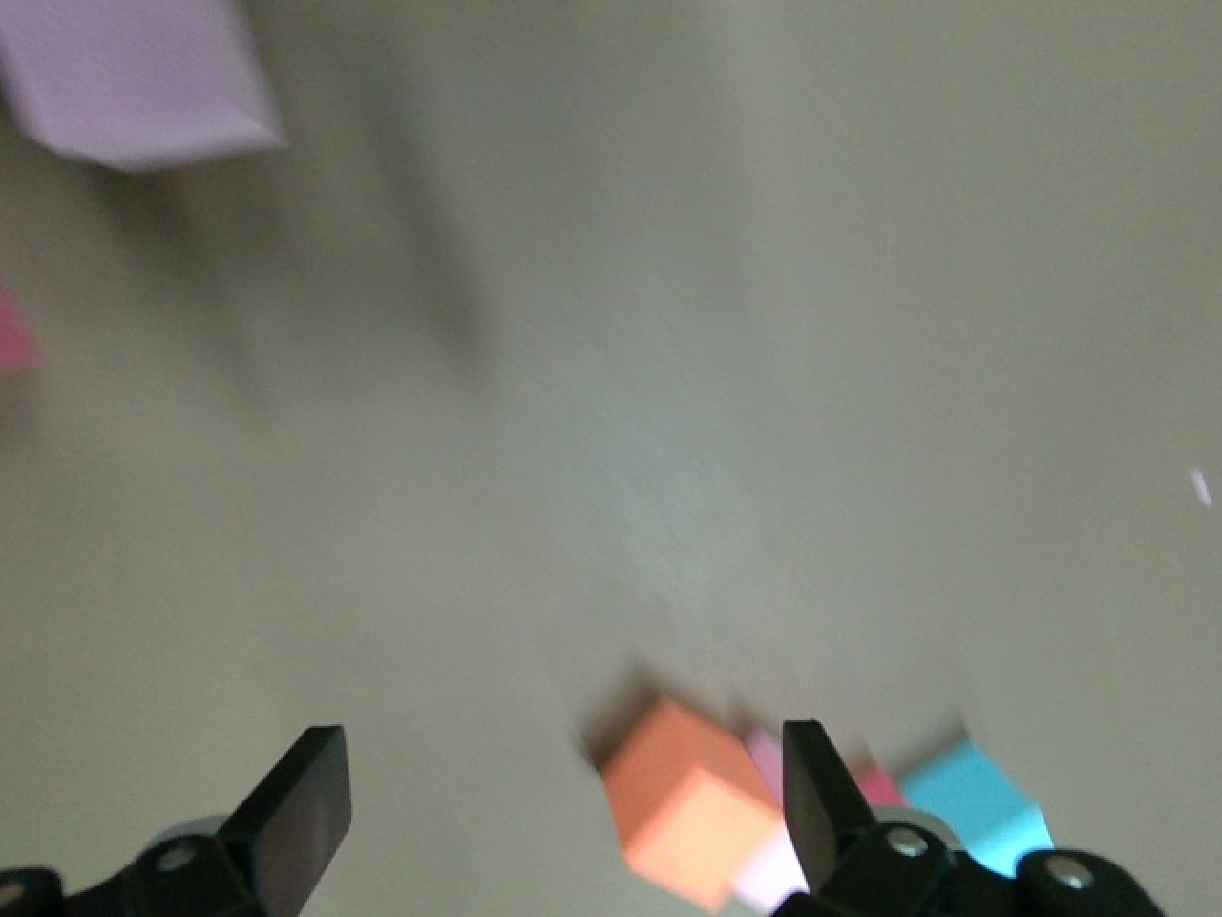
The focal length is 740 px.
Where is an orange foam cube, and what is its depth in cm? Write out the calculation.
Pixel: (694, 807)
Edge pixels: (614, 753), (755, 855)
Size in pixels = √((755 − 614)² + (855 − 753)²) = 174 px
Physical size ≈ 8.7 cm
Depth = focal length × physical size / size in pixels = 740 × 8.7 / 174 = 37.0 cm
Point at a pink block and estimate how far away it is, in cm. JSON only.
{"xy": [20, 352], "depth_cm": 29.1}
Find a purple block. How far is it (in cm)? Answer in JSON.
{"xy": [125, 85], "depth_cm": 21.4}
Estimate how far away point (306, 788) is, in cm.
12.8
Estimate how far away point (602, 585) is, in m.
0.374
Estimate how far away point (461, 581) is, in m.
0.358
